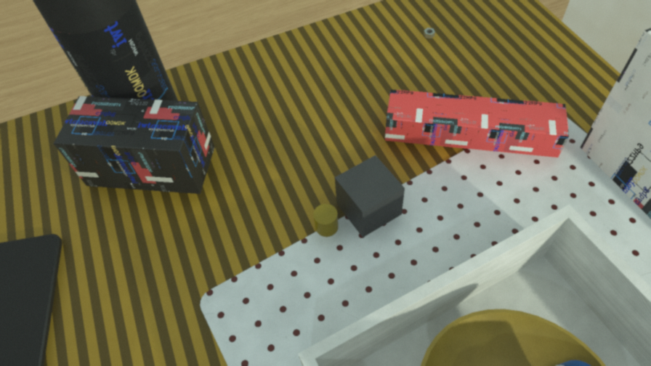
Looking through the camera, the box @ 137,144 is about 50.8 cm away.
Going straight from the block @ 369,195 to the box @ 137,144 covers 23.4 cm.
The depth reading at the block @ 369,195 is 48.9 cm.
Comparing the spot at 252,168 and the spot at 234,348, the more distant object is the spot at 252,168.
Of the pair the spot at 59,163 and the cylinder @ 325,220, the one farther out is the spot at 59,163.
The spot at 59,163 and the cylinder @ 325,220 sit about 33.1 cm from each other.
